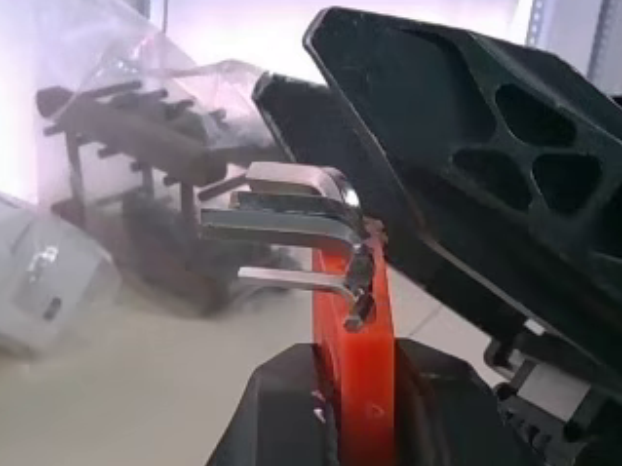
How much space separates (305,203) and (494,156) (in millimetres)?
22

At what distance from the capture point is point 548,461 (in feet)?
0.41

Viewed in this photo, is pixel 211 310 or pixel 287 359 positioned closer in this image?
pixel 287 359

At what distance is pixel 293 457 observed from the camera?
0.07 meters

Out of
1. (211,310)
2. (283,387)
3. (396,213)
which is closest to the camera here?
(283,387)

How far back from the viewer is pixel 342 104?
3.50 inches

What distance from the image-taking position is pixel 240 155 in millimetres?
576

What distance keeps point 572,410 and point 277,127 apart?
60 mm

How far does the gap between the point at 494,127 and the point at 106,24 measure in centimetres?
58.6

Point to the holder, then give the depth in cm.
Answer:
(355, 371), 8.0 cm

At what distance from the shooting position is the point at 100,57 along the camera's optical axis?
0.62 meters

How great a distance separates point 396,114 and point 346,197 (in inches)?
0.48

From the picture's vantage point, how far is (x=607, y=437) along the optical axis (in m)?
0.12

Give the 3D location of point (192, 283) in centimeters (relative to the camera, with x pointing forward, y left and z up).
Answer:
(56.9, 8.8, -3.8)

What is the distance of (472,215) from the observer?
0.09 meters

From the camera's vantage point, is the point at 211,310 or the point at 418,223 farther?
the point at 211,310

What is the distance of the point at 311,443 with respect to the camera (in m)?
0.07

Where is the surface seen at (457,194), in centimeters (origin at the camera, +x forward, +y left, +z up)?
(8.5, -1.6, 0.4)
